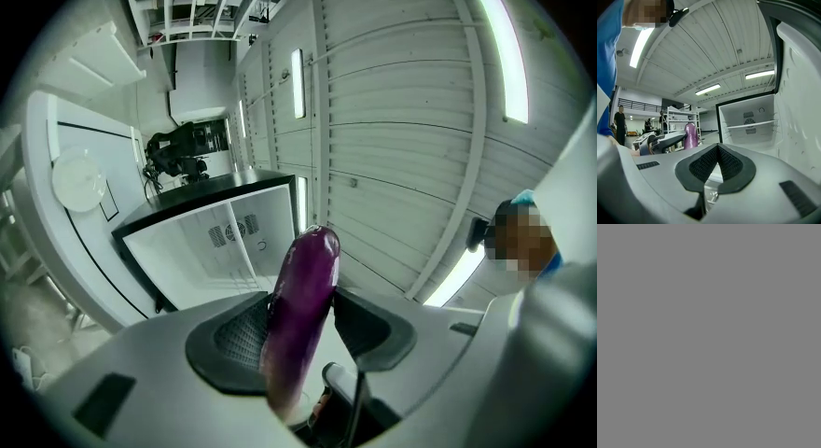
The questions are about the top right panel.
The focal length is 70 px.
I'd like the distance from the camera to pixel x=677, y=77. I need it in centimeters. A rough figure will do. about 220 centimeters
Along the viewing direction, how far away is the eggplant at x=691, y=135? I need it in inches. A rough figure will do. about 8 inches
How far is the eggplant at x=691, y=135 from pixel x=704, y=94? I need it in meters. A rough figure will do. about 3.20 meters
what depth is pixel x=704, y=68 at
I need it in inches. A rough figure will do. about 76 inches
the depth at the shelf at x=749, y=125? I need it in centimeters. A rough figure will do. about 37 centimeters
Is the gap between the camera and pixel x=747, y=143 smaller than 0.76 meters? yes
